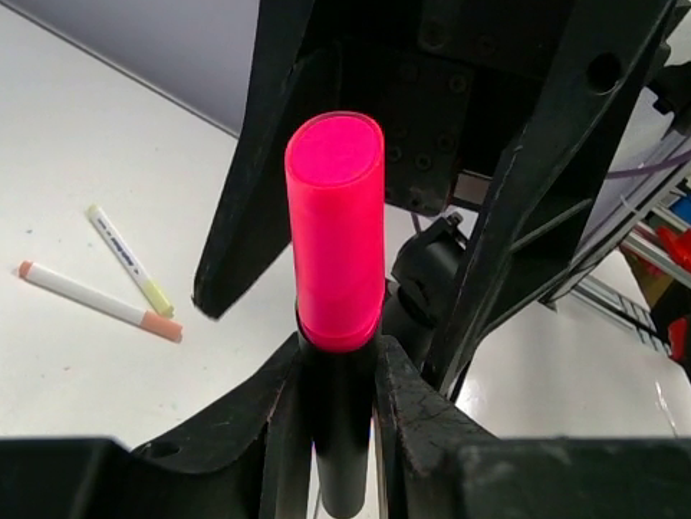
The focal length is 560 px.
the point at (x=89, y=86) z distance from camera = 64 centimeters.
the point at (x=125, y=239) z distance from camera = 50 centimeters.
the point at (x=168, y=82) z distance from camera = 76 centimeters.
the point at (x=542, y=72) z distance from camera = 15 centimeters.
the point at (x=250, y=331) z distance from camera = 49 centimeters.
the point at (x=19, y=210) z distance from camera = 46 centimeters.
